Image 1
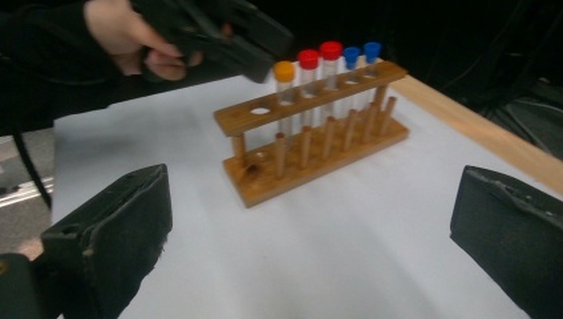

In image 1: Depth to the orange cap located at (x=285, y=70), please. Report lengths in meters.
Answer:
Approx. 0.269 m
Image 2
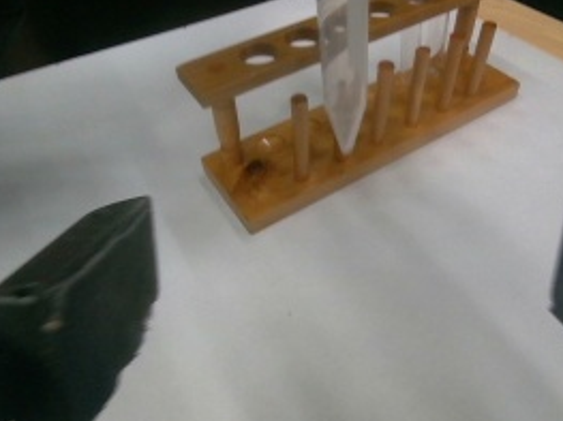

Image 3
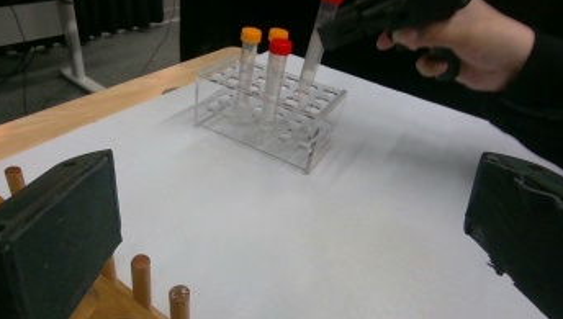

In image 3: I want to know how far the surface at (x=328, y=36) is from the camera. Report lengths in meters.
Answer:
Approx. 0.341 m
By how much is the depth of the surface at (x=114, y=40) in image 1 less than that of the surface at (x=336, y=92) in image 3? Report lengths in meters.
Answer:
0.141 m
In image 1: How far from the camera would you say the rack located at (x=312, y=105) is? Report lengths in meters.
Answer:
Approx. 0.306 m
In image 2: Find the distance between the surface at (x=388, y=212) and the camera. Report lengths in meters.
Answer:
Approx. 0.288 m
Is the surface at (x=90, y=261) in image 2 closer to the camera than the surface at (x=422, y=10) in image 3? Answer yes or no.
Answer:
Yes
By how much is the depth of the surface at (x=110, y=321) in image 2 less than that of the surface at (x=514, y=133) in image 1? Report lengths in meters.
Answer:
1.330 m
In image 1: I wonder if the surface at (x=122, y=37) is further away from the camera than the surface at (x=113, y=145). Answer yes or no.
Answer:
No
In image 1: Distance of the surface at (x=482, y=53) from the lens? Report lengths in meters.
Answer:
Approx. 1.281 m
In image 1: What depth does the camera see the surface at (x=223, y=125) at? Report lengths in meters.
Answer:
Approx. 0.275 m
